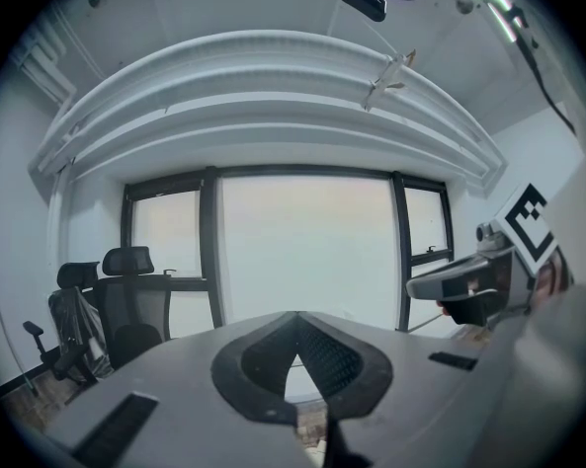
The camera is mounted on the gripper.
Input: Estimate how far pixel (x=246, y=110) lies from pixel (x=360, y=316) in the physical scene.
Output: That's roughly 1857 mm.
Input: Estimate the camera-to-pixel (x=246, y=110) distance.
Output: The depth is 804 mm.
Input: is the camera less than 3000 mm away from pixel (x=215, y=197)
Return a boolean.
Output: True
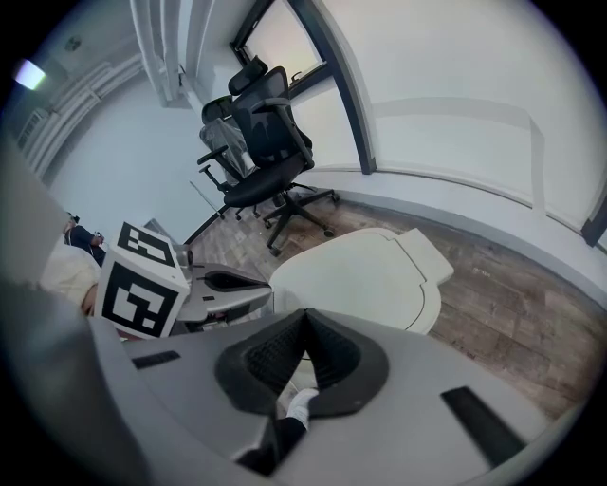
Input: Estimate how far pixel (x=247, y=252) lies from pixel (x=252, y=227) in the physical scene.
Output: That's roughly 374 mm.
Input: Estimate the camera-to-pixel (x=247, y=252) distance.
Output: The depth is 1167 mm.
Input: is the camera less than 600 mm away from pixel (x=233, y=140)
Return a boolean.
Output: False
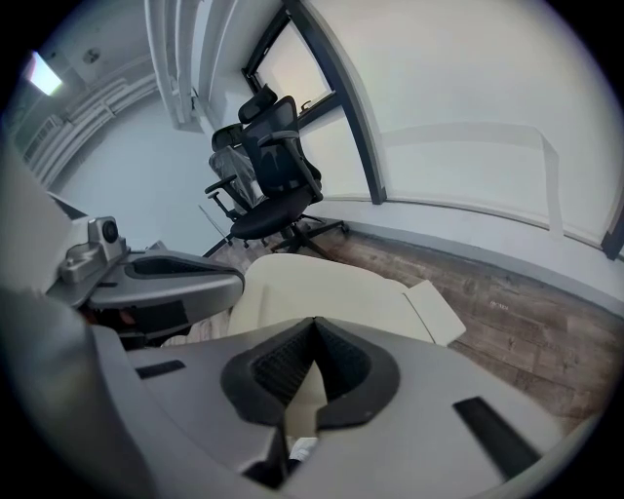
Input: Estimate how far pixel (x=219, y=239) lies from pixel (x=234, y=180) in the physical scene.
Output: That's roughly 1596 mm.
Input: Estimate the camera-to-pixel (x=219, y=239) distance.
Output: The depth is 2298 mm.
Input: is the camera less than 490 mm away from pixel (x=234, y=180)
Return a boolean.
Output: False
